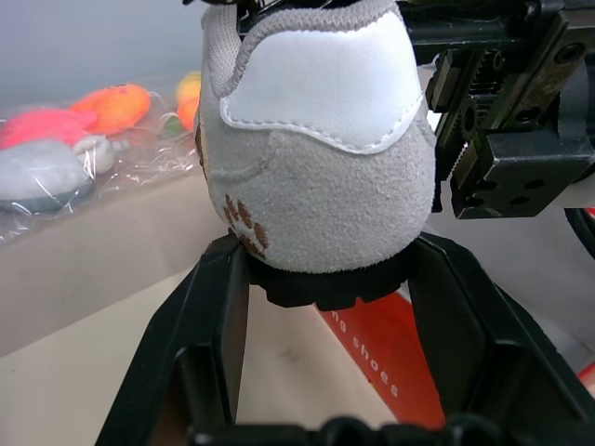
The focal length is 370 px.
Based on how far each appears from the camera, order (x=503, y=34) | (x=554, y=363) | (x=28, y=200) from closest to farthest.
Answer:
1. (x=554, y=363)
2. (x=503, y=34)
3. (x=28, y=200)

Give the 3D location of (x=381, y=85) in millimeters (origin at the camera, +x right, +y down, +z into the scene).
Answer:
(15, -25, 66)

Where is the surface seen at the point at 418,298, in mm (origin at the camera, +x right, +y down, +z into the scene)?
(30, 18, 89)

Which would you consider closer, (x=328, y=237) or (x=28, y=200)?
(x=328, y=237)

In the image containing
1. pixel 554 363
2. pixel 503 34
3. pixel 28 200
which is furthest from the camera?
pixel 28 200

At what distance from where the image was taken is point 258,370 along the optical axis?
0.227m

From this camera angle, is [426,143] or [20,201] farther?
[20,201]

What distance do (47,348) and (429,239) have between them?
243 millimetres

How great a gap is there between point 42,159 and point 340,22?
361 mm

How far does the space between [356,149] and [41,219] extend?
0.346 meters

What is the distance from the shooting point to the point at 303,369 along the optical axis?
0.229 metres

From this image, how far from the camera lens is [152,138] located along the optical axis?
17.09 inches

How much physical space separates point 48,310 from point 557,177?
0.295 m

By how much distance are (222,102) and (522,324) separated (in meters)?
0.071

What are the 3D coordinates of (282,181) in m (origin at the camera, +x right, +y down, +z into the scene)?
(-0.003, -0.008, 0.073)

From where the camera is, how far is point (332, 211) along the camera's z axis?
0.246ft

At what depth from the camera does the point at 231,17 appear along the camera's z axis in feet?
0.259

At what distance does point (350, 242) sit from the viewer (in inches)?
3.11

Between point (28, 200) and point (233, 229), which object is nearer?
point (233, 229)

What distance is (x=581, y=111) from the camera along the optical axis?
0.096 m

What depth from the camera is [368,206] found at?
0.075 m

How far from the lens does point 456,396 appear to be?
71 mm

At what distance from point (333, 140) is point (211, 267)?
3.7 cm
